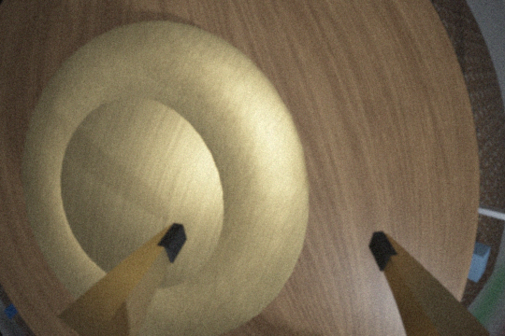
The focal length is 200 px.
<question>sideways + vertical offset from gripper axis to the plate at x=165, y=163
Measure in inches. Roughly is fine.</question>
<answer>Left: 3 inches, up: 2 inches</answer>
<question>What's the forward offset of the surface at x=189, y=119 from the fingertips along the tool axis? Measure in inches. Roughly is fine.</question>
<answer>1 inch</answer>
<question>Tell the distance of the fingers tips to the surface at x=283, y=72. Measure in inches. Roughly is fine.</question>
<answer>4 inches</answer>
<question>What 3D move, in the hand's own frame, puts the fingertips on the surface at x=105, y=142? Measure in inches. Roughly is fine.</question>
<answer>Left: 4 inches, up: 2 inches, forward: 0 inches</answer>
<question>Where is the surface at x=189, y=119 left-right relative to the gripper fingers, and how far? Measure in inches. Roughly is fine.</question>
<answer>Left: 2 inches</answer>
